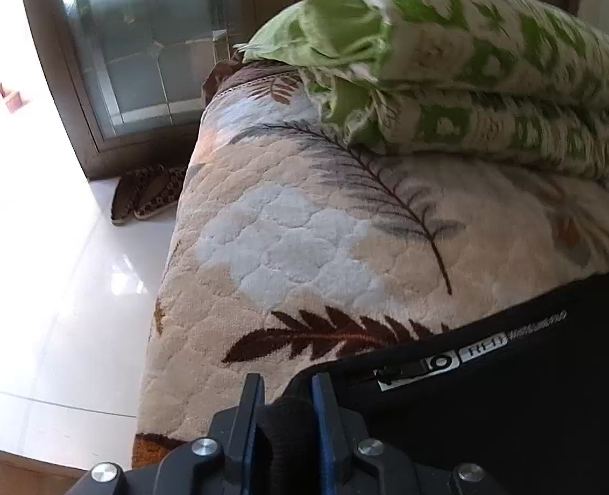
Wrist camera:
1. pixel x=118, y=220 further from lens than pixel x=337, y=76
Yes or no?
yes
2. Ranking the zipped pocket at x=419, y=366 and the bed at x=290, y=229 by distance from the camera, which comes out farther?
the bed
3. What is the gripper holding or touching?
It has black fabric between its jaws.
4. The white floor at x=37, y=304 and the point at x=532, y=412: which is further from the camera?
the white floor
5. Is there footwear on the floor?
Yes, there is patterned footwear on the floor by the door.
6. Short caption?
Gripper at a leaf-patterned bed
